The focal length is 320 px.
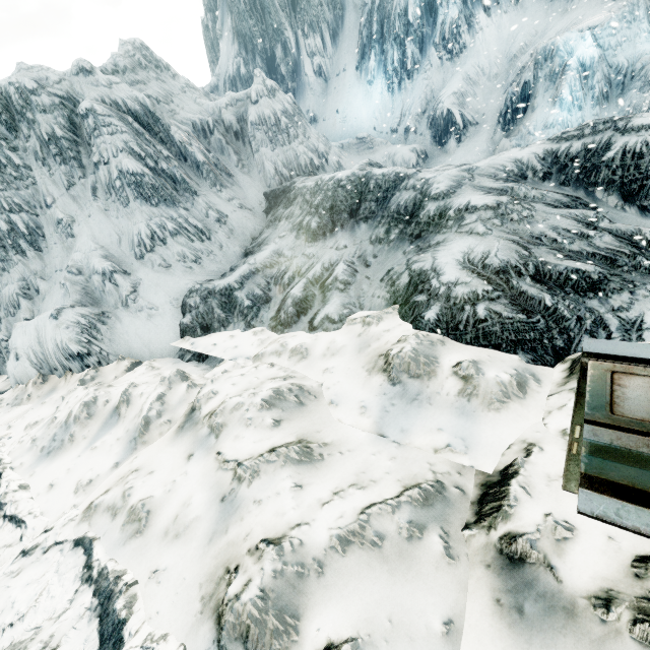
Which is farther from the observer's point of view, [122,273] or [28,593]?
[122,273]

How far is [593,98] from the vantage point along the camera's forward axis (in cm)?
1449

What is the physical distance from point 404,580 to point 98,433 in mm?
8579

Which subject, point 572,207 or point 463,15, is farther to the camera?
point 463,15

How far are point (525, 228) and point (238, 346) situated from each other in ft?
29.3

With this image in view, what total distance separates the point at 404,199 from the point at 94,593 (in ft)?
40.4

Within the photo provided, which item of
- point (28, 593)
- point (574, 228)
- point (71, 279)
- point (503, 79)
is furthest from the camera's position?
point (503, 79)

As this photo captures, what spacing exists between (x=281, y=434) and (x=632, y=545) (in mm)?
5283

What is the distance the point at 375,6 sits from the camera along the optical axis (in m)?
22.8

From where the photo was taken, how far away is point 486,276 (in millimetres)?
7680

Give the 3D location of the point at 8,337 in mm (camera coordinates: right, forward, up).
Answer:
(-13887, 14266, -557)

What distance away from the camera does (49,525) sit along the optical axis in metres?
6.73

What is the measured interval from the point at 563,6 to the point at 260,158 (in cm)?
1865

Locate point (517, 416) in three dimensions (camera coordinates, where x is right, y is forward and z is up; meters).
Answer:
(3.46, 5.84, -1.65)

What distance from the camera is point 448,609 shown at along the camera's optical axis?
3898 mm

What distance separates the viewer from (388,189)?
11984mm

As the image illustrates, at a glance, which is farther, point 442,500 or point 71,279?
point 71,279

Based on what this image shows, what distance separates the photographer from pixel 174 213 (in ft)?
48.9

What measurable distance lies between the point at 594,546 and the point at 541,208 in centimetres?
813

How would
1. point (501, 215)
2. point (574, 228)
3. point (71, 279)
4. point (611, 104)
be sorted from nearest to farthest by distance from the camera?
point (574, 228) < point (501, 215) < point (71, 279) < point (611, 104)

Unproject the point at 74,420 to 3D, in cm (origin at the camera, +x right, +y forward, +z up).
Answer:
(-704, 913, -270)

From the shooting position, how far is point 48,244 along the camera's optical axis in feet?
48.4

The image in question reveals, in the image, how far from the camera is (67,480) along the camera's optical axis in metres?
7.70
